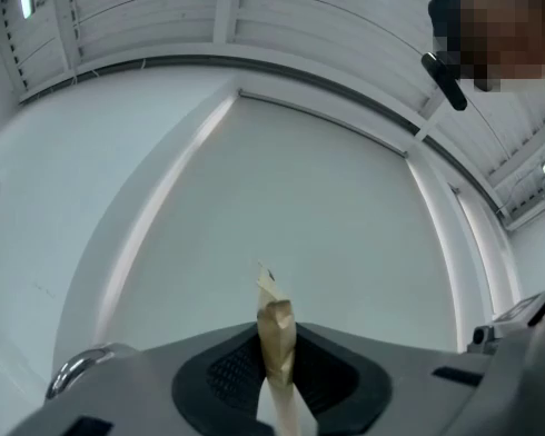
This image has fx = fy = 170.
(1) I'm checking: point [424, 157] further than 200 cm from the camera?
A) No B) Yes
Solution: A
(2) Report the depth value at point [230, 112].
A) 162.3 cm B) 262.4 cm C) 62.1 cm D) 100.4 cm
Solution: D
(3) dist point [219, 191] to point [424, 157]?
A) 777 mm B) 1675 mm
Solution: B
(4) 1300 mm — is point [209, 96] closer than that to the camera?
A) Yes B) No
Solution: A
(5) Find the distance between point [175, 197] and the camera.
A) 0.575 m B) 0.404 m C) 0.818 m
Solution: A
